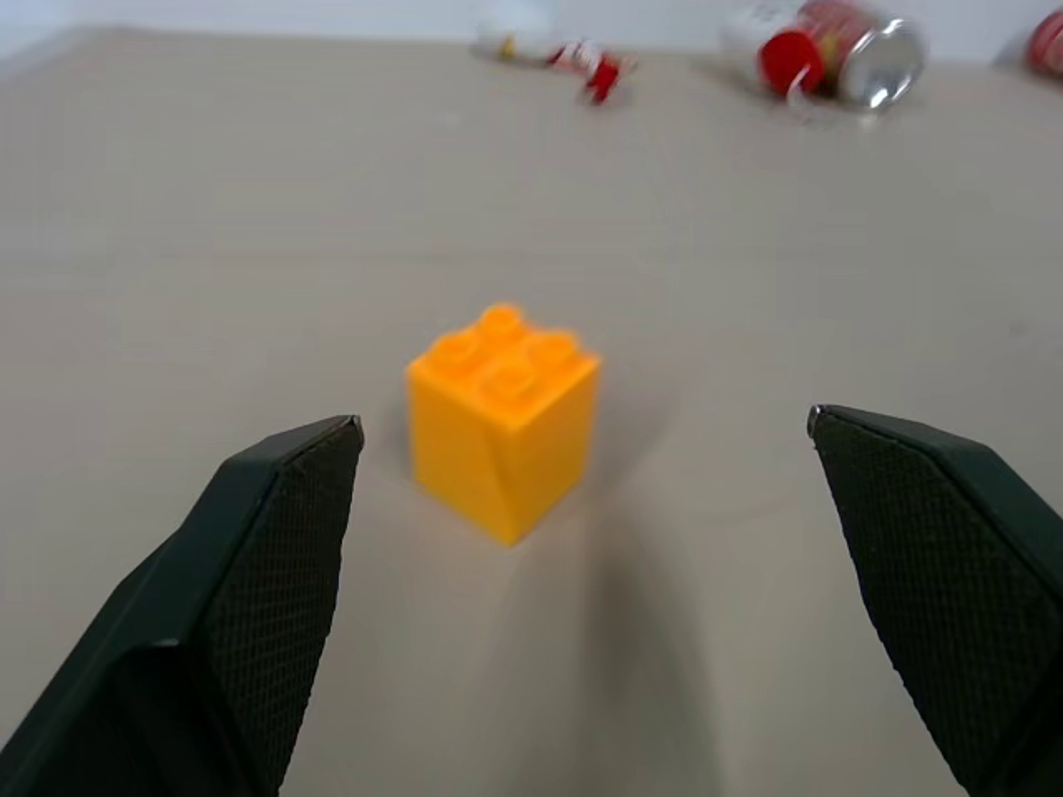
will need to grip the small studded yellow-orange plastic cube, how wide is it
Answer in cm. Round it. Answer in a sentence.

It's about 5cm across.

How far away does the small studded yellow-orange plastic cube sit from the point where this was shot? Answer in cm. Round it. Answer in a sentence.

The camera is 14cm from the small studded yellow-orange plastic cube.

